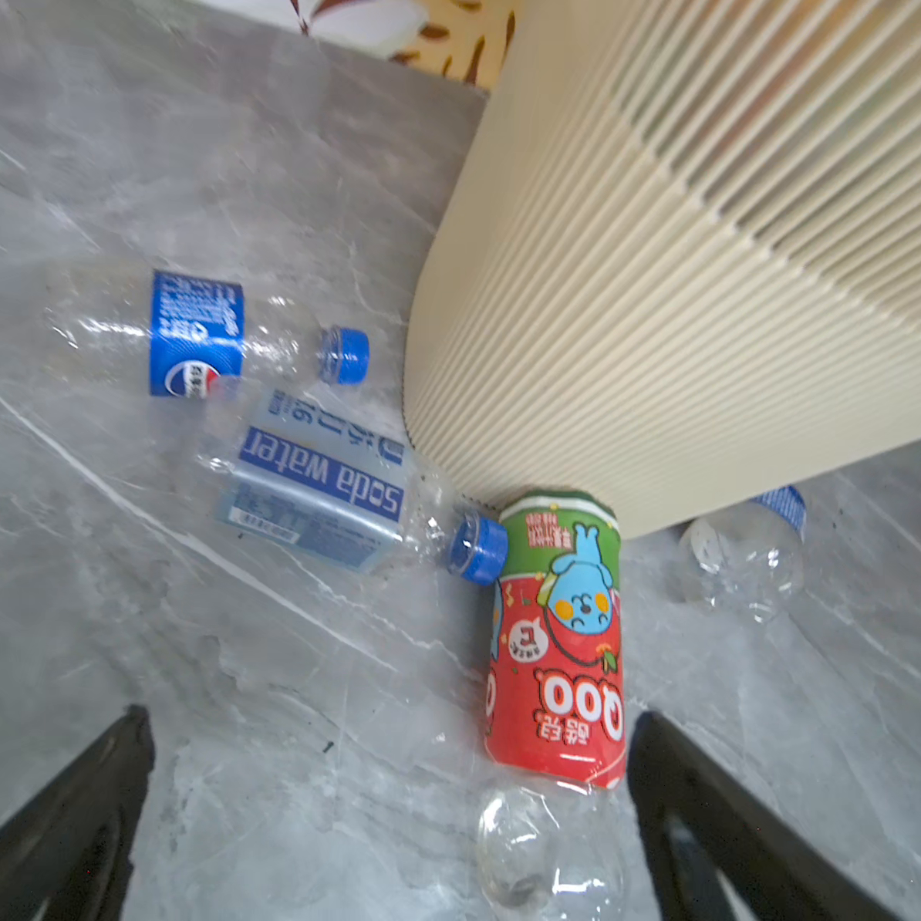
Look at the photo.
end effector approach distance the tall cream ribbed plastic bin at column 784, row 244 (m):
0.08
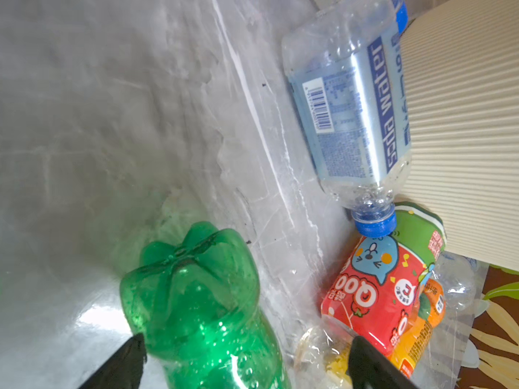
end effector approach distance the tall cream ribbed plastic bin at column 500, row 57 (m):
0.12
